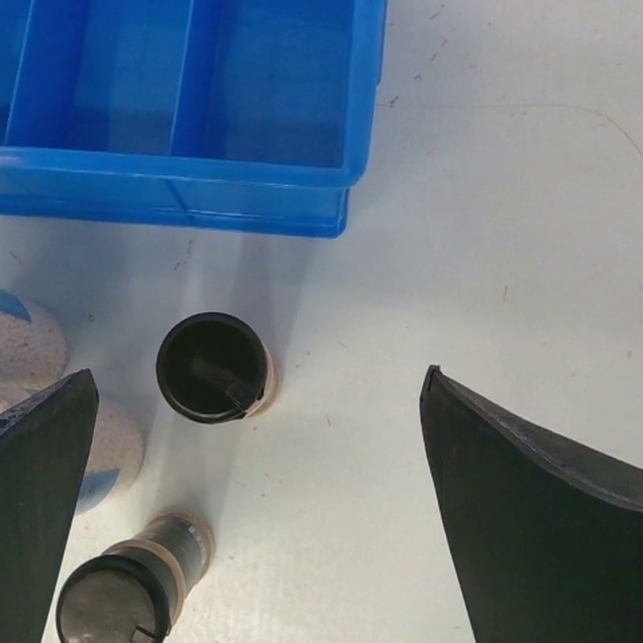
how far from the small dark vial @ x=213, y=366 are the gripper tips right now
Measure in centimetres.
About 6.4 cm.

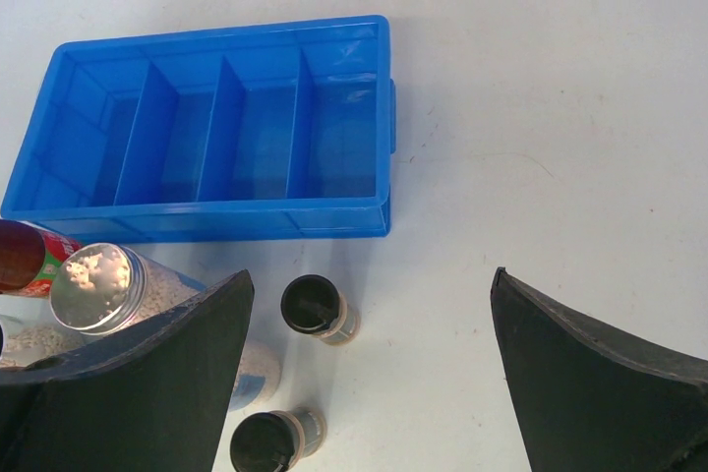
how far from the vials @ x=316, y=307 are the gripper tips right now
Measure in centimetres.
About 14.8 cm.

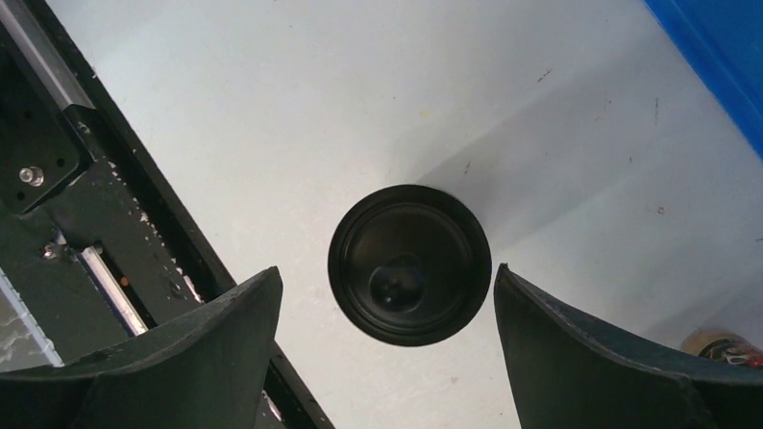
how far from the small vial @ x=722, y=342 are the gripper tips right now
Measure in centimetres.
About 20.5 cm.

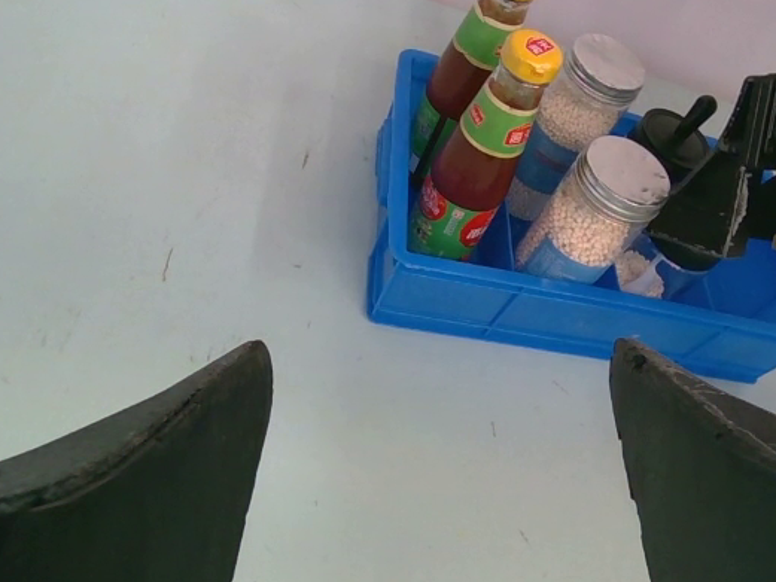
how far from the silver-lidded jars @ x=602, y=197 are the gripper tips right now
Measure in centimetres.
About 24.6 cm.

